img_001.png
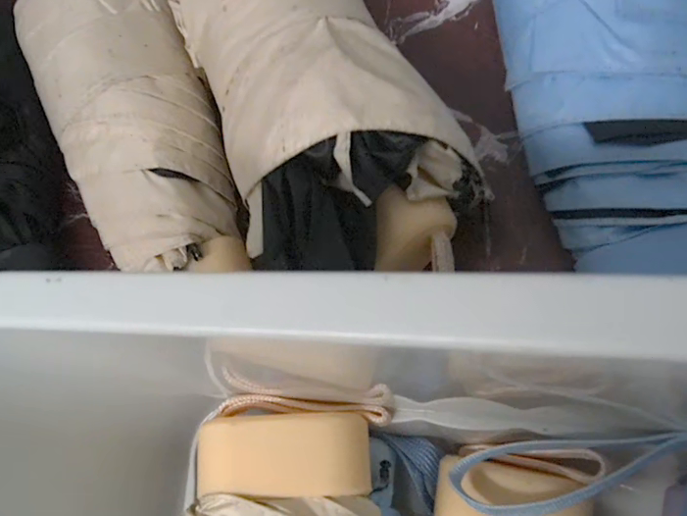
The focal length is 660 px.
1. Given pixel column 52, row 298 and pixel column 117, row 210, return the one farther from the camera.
Pixel column 117, row 210.
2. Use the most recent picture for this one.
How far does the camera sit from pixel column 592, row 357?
10.0 cm.
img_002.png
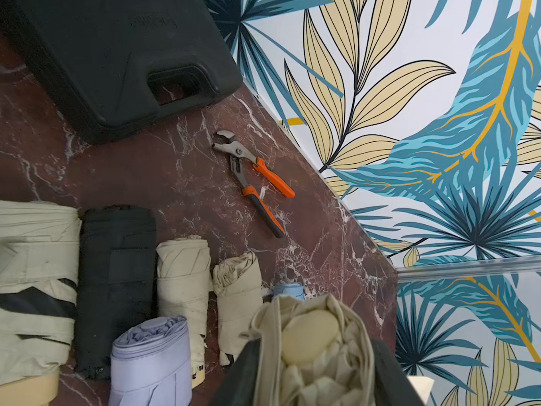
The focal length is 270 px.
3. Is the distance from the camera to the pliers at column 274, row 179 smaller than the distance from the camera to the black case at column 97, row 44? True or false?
False.
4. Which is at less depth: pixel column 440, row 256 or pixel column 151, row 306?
Pixel column 151, row 306.
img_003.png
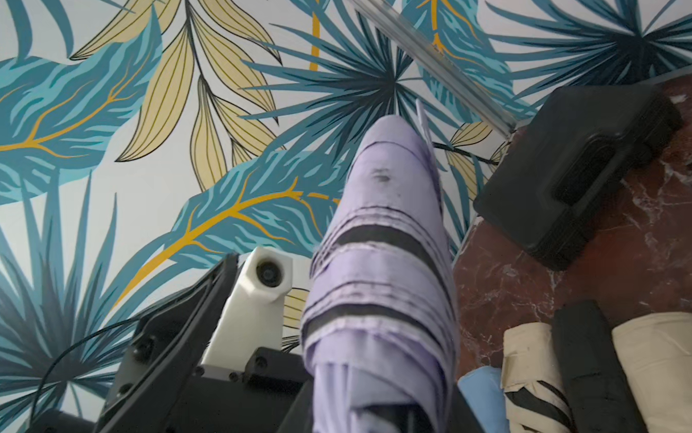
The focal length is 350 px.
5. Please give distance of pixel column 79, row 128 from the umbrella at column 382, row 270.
64.1 cm.
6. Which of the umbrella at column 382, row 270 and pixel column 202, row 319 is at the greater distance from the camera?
Pixel column 202, row 319.
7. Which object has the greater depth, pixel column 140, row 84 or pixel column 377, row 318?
Pixel column 140, row 84.
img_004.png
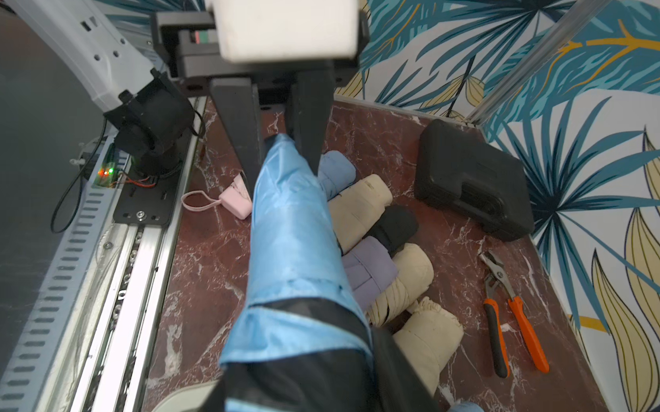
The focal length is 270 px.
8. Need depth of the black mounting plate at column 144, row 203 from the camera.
37.9 cm.
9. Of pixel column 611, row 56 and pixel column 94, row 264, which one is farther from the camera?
Pixel column 611, row 56.
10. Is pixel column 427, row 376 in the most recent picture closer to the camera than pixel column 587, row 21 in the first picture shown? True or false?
False.
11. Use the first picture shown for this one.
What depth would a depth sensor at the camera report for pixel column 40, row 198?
30.2 cm.
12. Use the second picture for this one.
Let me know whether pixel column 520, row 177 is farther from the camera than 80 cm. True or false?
False.
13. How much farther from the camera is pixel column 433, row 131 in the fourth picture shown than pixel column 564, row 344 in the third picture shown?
25.6 cm.
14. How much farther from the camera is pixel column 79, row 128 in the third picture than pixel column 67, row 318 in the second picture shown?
28.2 cm.
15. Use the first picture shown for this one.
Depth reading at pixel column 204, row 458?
19.4 cm.
